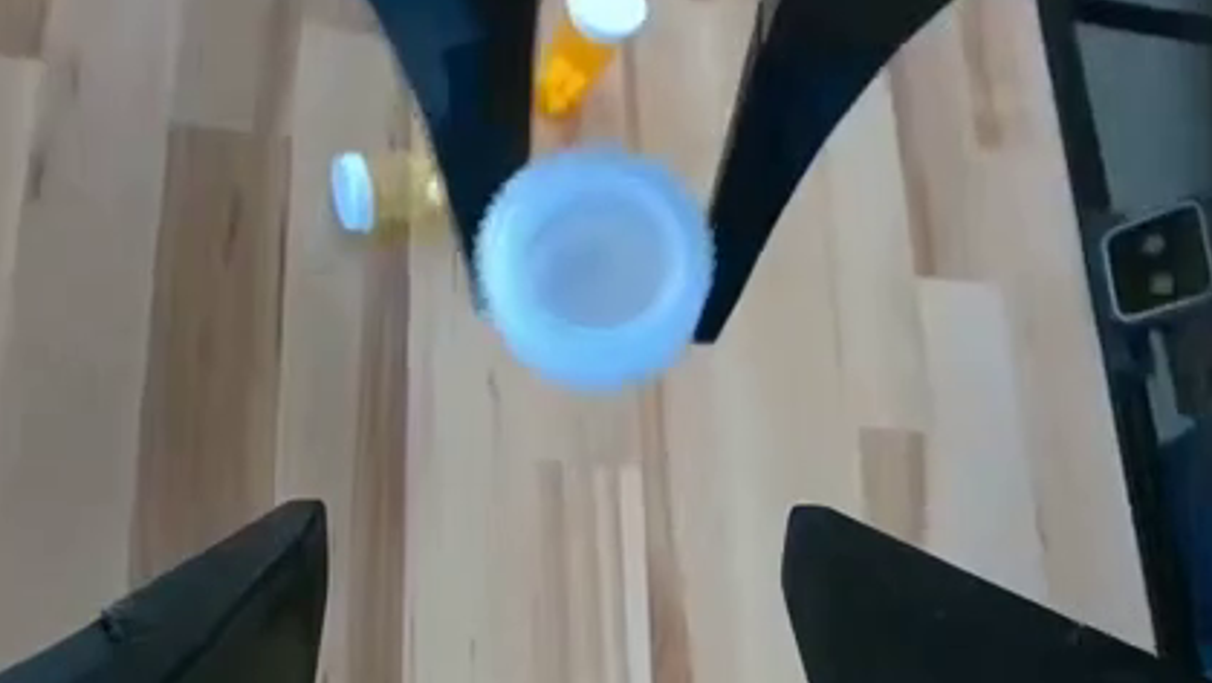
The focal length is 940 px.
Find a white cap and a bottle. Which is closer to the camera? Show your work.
White cap: at (594, 247), depth ≈ 12.5 cm
Bottle: at (608, 7), depth ≈ 32.4 cm
Depths: 12.5 < 32.4
Answer: white cap
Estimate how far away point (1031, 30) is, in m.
0.47
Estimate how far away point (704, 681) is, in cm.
35.0
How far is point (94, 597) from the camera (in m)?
0.30
